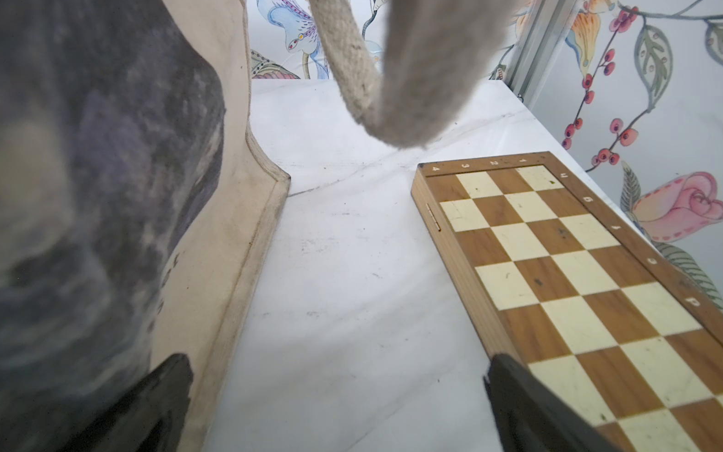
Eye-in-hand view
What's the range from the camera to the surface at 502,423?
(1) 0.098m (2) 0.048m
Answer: (1)
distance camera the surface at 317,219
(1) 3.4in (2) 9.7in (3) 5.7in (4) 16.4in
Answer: (2)
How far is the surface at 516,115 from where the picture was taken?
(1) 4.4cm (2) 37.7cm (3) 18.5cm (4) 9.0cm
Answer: (2)
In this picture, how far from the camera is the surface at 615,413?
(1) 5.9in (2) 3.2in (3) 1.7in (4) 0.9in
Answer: (1)
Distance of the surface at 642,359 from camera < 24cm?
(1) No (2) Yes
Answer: (2)
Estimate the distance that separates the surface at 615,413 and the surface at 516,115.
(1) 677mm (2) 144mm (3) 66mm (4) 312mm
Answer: (4)
